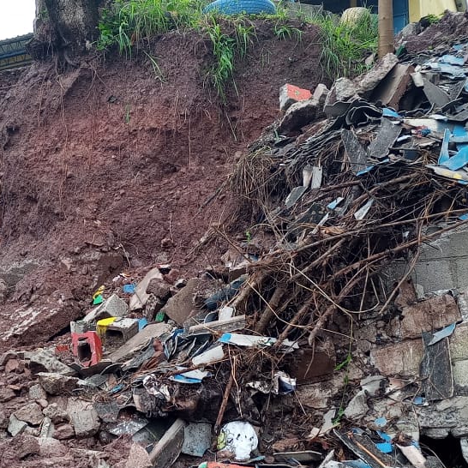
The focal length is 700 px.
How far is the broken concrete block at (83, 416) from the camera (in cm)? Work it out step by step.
Edge pixels: (81, 400), (81, 437)
Real span ≈ 24.9 cm
Span in pixels = 437 - 400 = 37 px
Distance = focal length · real span / span in pixels = 700 · 24.9 / 37 = 471.1 cm
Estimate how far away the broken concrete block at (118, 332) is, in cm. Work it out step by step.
Edge pixels: (103, 346), (138, 319)
Real span ≈ 37.4 cm
Span in pixels = √((138 - 103)² + (346 - 319)²) = 44 px
Distance = focal length · real span / span in pixels = 700 · 37.4 / 44 = 595.0 cm
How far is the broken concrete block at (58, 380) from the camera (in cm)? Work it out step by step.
Edge pixels: (38, 383), (79, 379)
Real span ≈ 29.3 cm
Span in pixels = √((79 - 38)² + (383 - 379)²) = 41 px
Distance = focal length · real span / span in pixels = 700 · 29.3 / 41 = 500.2 cm
